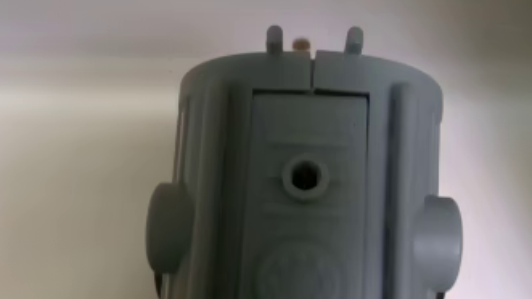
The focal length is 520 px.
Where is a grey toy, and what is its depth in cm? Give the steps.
Pixel: (304, 233)
Opposite edges: (150, 262), (458, 260)
Apparent span = √((458 - 150)² + (262 - 260)²) = 308 px
Real span ≈ 4.8 cm
Distance = focal length × real span / apparent span = 520 × 4.8 / 308 = 8.1 cm
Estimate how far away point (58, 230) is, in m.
0.193
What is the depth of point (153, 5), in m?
0.236
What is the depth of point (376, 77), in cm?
8.4
